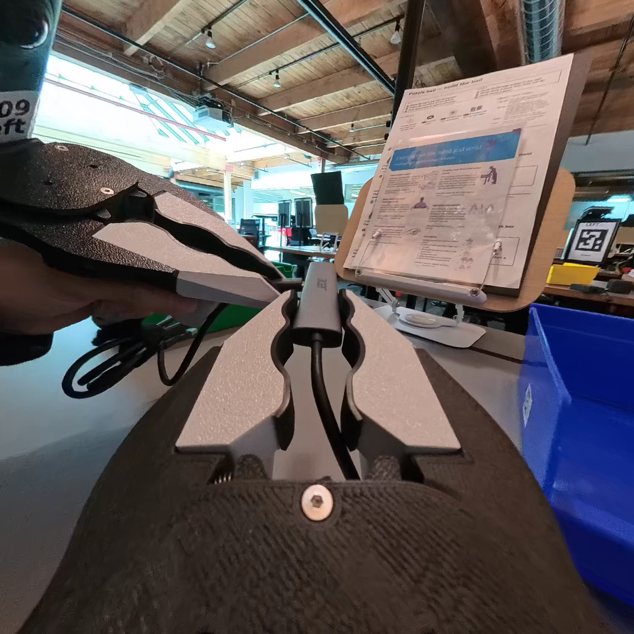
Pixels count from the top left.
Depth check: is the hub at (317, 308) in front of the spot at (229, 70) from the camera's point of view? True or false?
true
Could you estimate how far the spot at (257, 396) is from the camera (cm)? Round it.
7 cm
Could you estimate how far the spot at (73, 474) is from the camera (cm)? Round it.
18 cm
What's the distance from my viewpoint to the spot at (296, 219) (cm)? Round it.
311 cm
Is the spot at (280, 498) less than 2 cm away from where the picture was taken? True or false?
false
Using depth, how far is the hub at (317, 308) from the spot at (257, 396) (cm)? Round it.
6 cm
